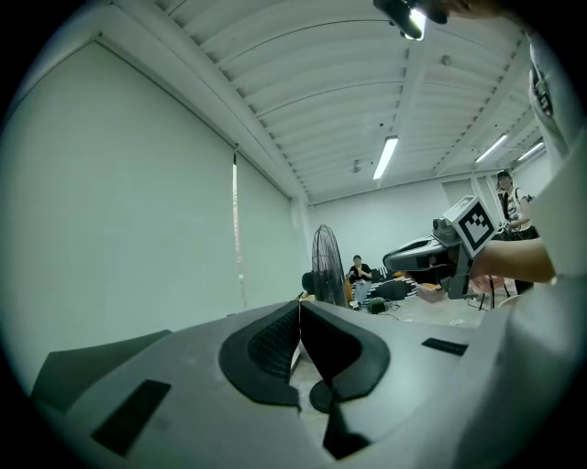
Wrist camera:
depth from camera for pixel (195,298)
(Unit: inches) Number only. 26.9
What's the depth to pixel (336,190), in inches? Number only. 136.2
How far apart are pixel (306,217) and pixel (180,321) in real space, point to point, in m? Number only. 2.974
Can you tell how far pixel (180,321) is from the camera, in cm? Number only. 54.5
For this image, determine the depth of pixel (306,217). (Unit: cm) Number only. 324.7
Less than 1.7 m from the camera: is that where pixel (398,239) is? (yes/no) no
